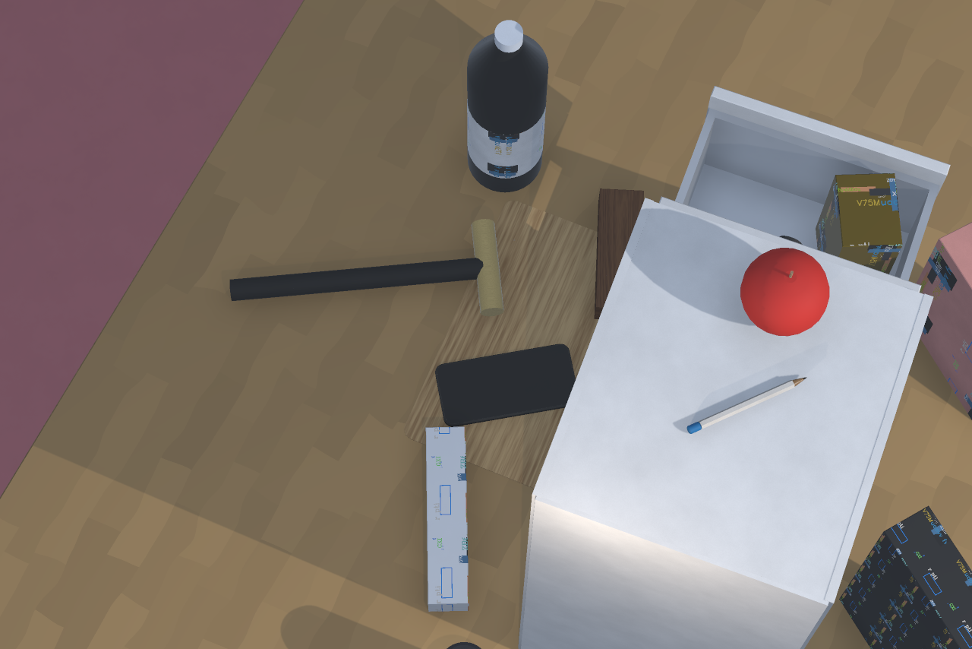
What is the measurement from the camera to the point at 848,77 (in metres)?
2.650

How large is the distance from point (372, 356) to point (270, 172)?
26.0 centimetres

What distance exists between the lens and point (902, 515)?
245.9cm

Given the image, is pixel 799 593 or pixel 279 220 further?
pixel 279 220

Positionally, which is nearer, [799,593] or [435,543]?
[799,593]

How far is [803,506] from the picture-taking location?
184.2cm

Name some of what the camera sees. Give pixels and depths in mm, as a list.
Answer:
- phone [505,384]: 2500 mm
- bottle [506,109]: 2388 mm

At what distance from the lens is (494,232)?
100.62 inches

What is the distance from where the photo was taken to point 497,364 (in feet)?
8.232

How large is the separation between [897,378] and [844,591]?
1.857 feet

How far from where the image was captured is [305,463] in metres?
2.476

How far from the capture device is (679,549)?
5.999ft

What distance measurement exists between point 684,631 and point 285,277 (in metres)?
0.711

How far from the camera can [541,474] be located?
185.0 centimetres

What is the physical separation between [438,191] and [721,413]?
807 millimetres

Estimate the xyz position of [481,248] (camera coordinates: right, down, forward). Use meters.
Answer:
(-0.006, -0.087, 2.541)

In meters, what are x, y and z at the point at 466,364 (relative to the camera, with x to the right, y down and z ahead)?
(-0.022, 0.045, 2.509)

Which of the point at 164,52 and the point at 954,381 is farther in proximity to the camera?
the point at 164,52
